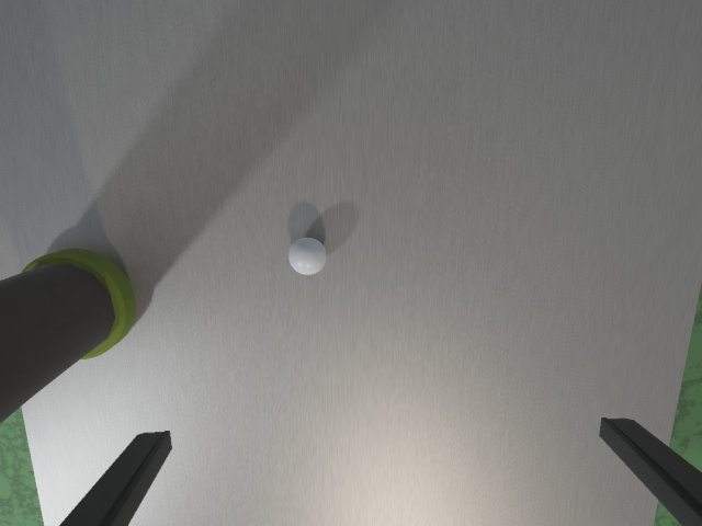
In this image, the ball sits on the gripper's left.
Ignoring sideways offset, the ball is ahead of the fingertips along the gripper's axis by 22.4 cm.
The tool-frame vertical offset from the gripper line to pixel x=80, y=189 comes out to 4.0 cm up.
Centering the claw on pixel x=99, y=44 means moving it 18.6 cm to the left and 14.4 cm up.
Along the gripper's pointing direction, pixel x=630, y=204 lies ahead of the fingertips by 24.0 cm.
